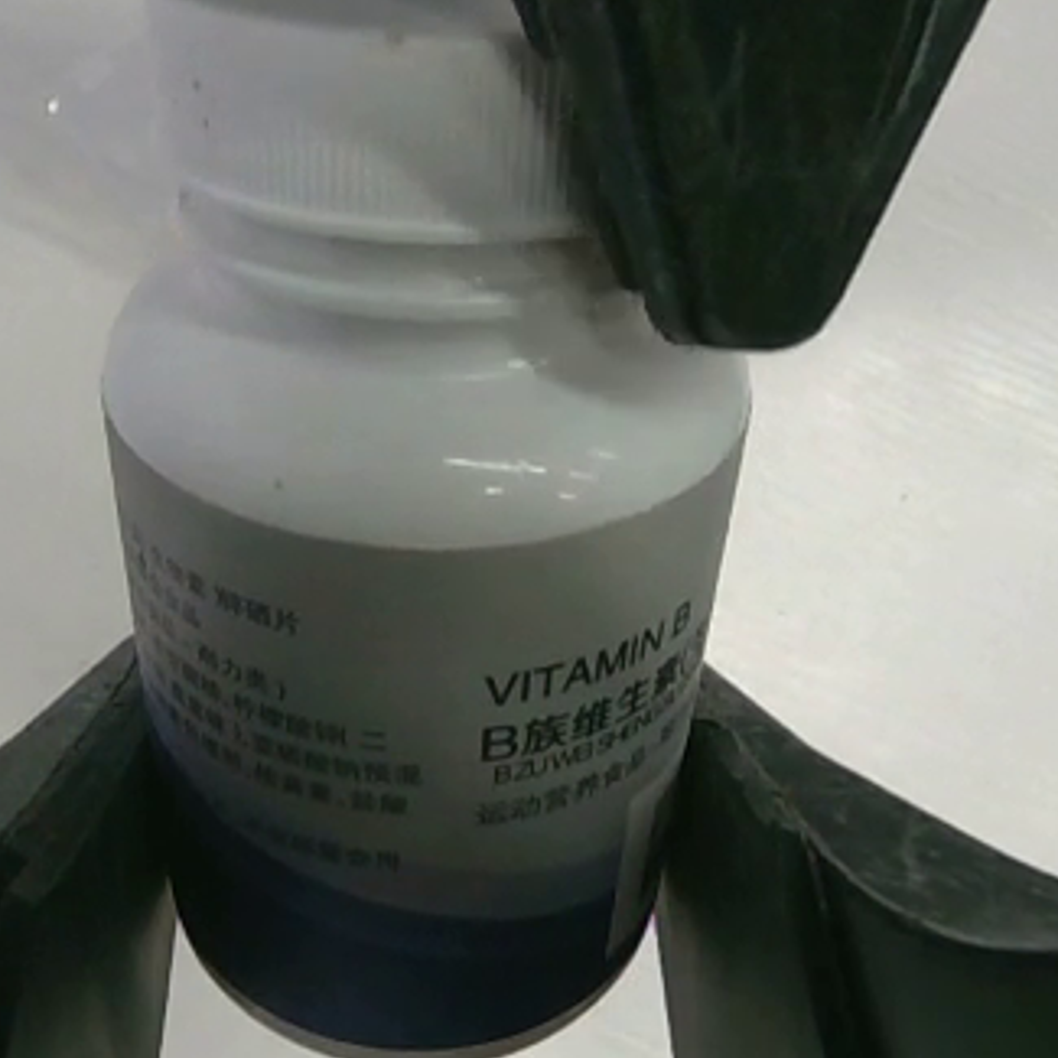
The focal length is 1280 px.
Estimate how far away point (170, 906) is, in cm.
12.9
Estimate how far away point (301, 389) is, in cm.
8.3
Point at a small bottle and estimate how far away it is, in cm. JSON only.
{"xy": [424, 476], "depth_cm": 8.2}
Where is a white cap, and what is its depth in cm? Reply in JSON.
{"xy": [359, 89], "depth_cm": 7.3}
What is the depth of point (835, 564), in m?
0.302
